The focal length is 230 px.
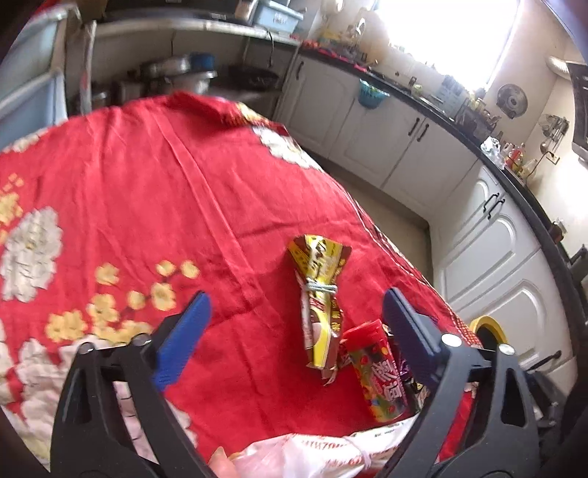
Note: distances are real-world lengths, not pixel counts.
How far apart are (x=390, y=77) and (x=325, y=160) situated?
0.908 metres

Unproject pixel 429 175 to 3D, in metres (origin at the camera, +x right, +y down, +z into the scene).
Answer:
(0.843, -0.362, 1.198)

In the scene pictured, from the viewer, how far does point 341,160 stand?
1.414 m

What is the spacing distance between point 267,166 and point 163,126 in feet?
0.631

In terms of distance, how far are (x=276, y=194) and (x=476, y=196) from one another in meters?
1.184

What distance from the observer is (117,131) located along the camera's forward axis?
0.805 feet

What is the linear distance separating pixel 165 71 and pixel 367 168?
1256mm

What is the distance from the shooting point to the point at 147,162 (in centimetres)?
23.6

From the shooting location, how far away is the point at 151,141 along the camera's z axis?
0.262 m

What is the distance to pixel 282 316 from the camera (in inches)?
7.10

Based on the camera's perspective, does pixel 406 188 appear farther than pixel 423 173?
Yes

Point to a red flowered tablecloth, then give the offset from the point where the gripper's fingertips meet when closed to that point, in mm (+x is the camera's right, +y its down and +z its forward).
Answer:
(154,184), offset (-158, -91, 88)

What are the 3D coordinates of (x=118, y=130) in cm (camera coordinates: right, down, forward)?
(-27.6, -16.3, 24.8)

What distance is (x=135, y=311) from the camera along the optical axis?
0.135m

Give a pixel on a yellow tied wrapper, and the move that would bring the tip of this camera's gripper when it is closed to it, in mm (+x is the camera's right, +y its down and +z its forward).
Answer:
(319, 294), offset (21, 15, 48)

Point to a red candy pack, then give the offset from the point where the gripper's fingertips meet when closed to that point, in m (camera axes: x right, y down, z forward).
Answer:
(378, 371), offset (0.065, 0.071, 0.010)

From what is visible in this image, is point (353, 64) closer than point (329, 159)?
Yes

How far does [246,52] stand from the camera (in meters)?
1.113

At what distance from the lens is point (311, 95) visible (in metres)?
1.205

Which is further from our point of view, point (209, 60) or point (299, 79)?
point (299, 79)
